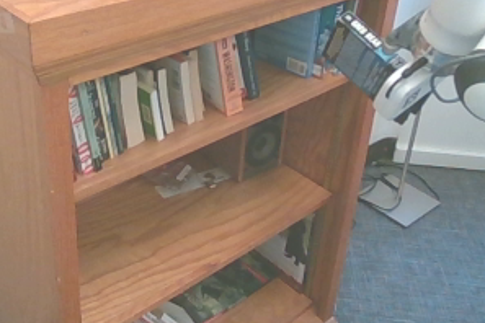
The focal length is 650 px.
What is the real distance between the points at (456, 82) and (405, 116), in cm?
25.4
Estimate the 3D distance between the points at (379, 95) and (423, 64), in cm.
7.4
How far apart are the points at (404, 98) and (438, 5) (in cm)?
14.2
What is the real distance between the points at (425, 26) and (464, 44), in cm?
5.5
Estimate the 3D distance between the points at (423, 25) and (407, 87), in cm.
8.6
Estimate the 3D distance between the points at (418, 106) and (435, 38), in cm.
21.2
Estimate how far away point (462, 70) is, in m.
0.769
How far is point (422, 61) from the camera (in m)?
0.894
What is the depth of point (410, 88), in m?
0.893
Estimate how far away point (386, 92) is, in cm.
91.3
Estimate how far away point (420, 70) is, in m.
0.907
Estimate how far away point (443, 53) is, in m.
0.866
